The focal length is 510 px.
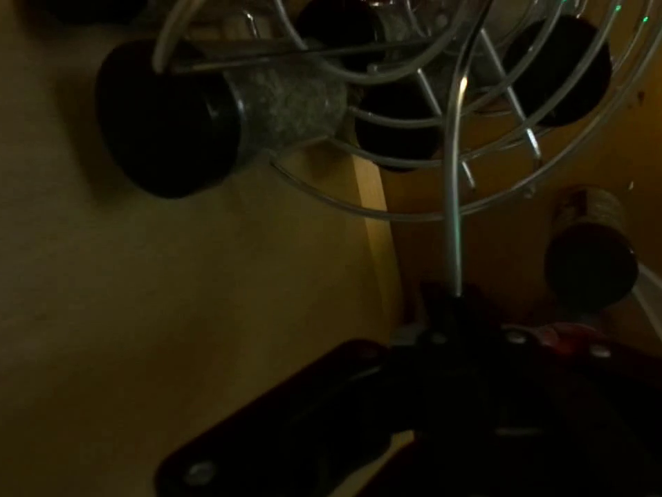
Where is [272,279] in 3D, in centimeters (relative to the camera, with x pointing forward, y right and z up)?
(25.8, -2.9, -1.6)

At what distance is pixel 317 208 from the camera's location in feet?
0.970

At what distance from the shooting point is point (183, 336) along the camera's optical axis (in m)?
0.208

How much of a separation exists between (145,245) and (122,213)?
0.048ft

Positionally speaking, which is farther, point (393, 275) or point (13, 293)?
point (393, 275)

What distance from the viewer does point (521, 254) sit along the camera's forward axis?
35.8 centimetres

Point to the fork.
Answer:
(454,186)

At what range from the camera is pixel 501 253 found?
0.364m

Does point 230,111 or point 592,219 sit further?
point 592,219

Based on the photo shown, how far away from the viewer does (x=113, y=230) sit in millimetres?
183

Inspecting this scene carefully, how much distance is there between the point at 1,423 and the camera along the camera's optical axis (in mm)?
150

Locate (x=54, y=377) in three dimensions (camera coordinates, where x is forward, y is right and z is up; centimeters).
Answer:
(16.3, -8.6, -4.0)

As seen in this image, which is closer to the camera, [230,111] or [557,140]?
[230,111]

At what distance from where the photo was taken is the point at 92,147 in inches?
6.97

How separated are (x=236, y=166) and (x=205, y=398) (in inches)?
4.12

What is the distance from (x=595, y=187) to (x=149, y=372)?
280 millimetres

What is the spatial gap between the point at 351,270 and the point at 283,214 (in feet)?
0.260

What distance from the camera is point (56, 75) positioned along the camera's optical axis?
6.62 inches
